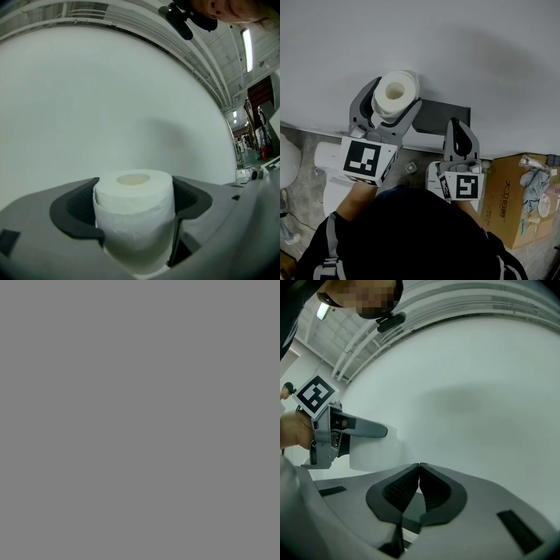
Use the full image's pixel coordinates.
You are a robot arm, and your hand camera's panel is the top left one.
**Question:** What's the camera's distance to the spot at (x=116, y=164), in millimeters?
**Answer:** About 164mm.

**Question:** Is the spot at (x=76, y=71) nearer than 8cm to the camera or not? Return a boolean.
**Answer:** False

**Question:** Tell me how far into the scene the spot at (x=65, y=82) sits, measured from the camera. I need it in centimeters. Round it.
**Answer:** About 16cm.

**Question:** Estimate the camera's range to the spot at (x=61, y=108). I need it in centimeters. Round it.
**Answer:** About 14cm.

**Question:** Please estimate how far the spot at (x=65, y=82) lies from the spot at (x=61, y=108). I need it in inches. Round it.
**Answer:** About 4in.

